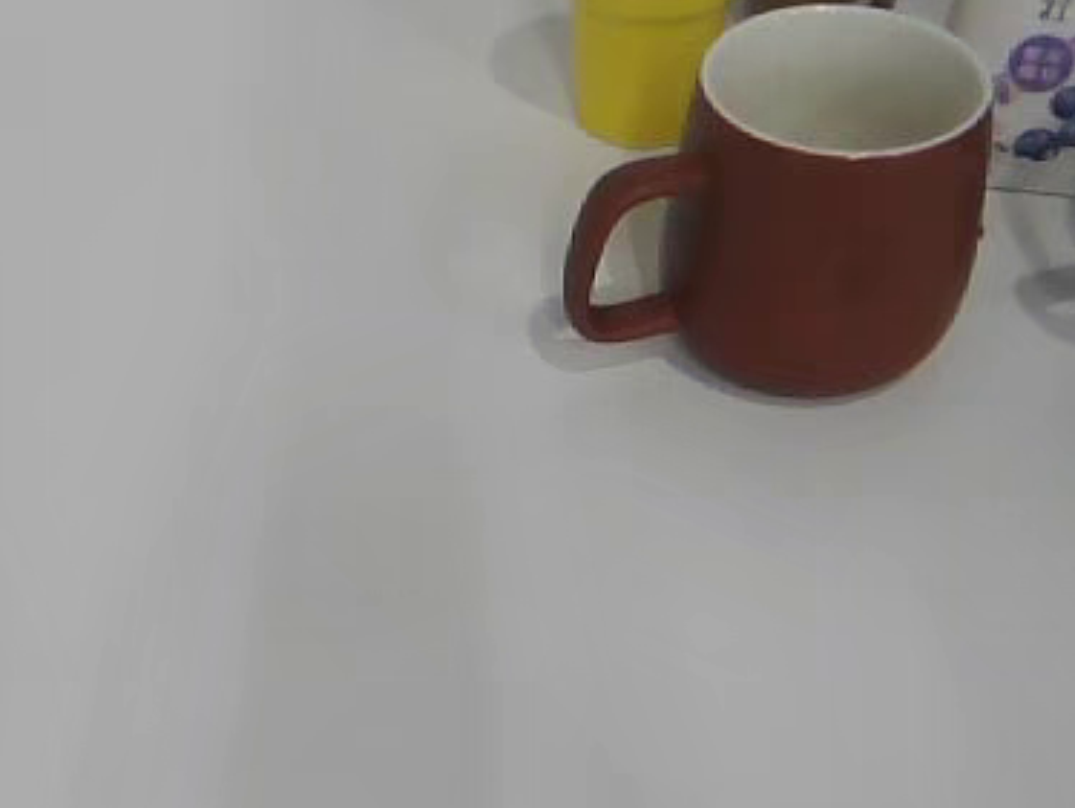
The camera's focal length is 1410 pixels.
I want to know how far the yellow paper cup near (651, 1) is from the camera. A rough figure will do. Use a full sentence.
From the lens, the yellow paper cup near (651, 1) is about 46 cm away.
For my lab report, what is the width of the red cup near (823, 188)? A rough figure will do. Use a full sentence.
Side to side, the width of the red cup near (823, 188) is about 9 cm.
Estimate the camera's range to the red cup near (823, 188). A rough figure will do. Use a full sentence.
The red cup near (823, 188) has a depth from the camera of 36 cm.
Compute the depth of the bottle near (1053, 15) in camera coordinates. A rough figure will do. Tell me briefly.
The bottle near (1053, 15) is at a depth of 44 cm.
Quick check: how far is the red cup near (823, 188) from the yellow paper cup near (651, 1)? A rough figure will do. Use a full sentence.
The straight-line distance between the red cup near (823, 188) and the yellow paper cup near (651, 1) is 14 cm.
